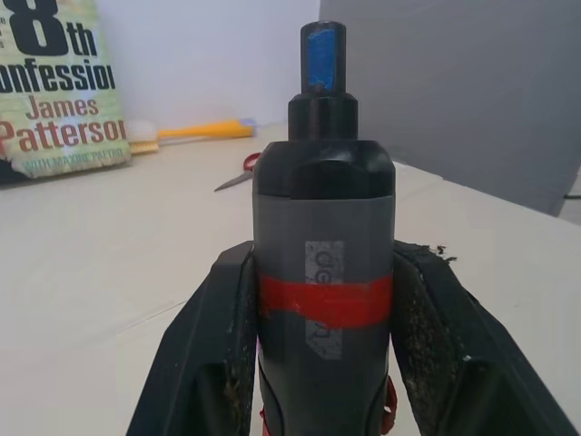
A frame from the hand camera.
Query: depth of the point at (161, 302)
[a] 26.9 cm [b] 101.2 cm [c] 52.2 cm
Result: a
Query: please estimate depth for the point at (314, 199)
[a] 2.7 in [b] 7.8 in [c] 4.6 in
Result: a
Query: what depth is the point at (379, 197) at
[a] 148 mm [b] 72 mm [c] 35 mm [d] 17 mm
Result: b
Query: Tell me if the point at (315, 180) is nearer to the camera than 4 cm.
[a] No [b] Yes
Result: a
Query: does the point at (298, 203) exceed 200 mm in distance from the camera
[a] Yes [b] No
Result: b
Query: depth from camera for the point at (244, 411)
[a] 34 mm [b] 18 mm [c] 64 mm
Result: c
